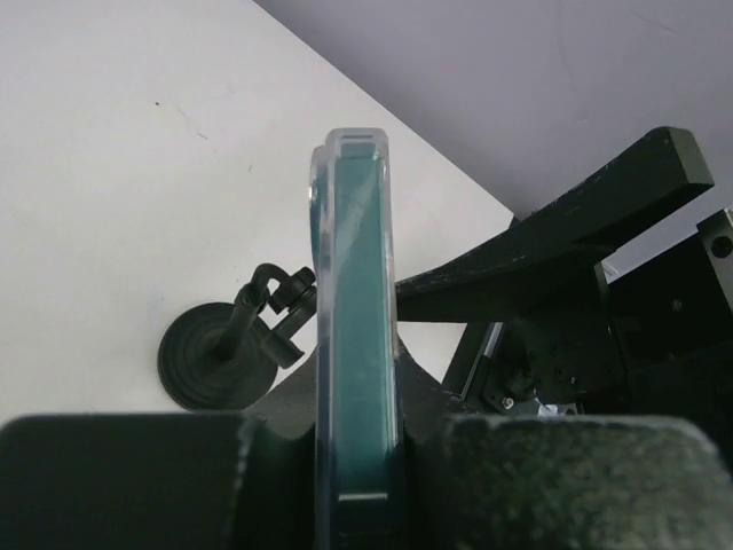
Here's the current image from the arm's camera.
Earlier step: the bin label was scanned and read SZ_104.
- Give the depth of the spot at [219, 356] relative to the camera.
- approx. 42.1 cm
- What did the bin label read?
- The bin label read SZ_104.
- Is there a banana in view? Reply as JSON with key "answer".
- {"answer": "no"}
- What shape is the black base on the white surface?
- Round, like a disc
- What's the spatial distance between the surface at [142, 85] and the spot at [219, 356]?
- approx. 36.2 cm
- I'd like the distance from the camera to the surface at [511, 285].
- approx. 16.8 cm
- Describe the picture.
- A teal object with a clear, see-through edge stands upright between dark gripper fingers, with a black round-based fixture and dark robot-like parts behind it on a white surface.
